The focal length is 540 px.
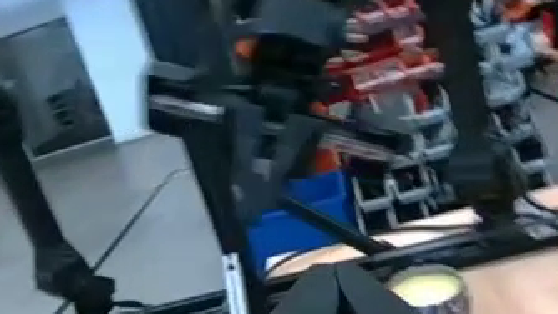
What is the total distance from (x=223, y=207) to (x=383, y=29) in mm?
1865

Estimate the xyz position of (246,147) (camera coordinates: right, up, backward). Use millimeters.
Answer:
(-21, 6, -352)

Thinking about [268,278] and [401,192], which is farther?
[401,192]

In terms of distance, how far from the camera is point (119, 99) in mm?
5684

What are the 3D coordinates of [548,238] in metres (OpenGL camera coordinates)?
(0.372, -0.112, -0.733)

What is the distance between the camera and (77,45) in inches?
215.77

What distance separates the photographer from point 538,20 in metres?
2.368

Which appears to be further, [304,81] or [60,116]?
[60,116]

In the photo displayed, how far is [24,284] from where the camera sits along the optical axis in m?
3.620

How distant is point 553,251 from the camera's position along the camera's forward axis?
72.7 cm

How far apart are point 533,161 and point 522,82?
36.0cm

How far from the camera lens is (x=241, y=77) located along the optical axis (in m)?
0.372

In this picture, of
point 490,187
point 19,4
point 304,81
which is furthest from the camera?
point 19,4

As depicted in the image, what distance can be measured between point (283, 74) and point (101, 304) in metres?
0.577

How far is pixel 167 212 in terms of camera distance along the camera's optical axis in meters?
4.202

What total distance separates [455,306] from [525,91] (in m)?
2.276

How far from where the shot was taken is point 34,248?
76.0 centimetres

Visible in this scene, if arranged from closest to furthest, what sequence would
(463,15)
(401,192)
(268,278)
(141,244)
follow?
(463,15) < (268,278) < (401,192) < (141,244)

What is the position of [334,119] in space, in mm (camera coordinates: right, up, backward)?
(39, 25, -372)

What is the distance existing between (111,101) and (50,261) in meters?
5.165

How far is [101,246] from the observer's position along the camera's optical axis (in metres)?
3.808

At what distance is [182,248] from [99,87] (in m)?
2.807

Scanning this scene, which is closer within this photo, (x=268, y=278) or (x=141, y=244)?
(x=268, y=278)
